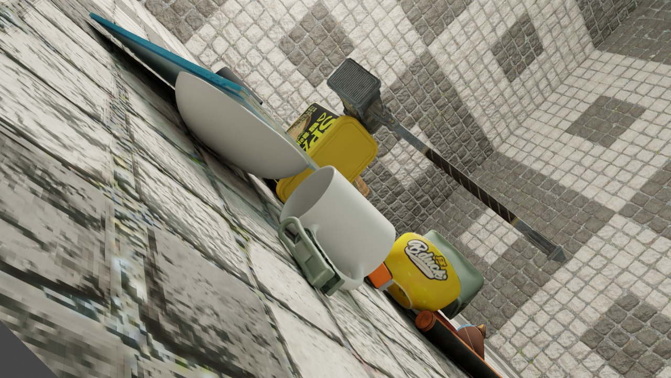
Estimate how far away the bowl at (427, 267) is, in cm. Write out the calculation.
Edge pixels: (418, 233), (418, 310)
True size ≈ 11.0 cm
Apparent size = 310 − 233 = 77 px
Focal length ≈ 480 px
Distance from the camera = focal length × true size / apparent size = 480 × 11.0 / 77 = 68.6 cm
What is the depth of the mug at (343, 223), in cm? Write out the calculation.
Edge pixels: (293, 191), (373, 271)
True size ≈ 10.8 cm
Apparent size = √((373 − 293)² + (271 − 191)²) = 113 px
Distance from the camera = focal length × true size / apparent size = 480 × 10.8 / 113 = 45.9 cm
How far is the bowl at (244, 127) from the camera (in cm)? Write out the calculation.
Edge pixels: (176, 78), (302, 171)
True size ≈ 15.1 cm
Apparent size = √((302 − 176)² + (171 − 78)²) = 157 px
Distance from the camera = focal length × true size / apparent size = 480 × 15.1 / 157 = 46.2 cm
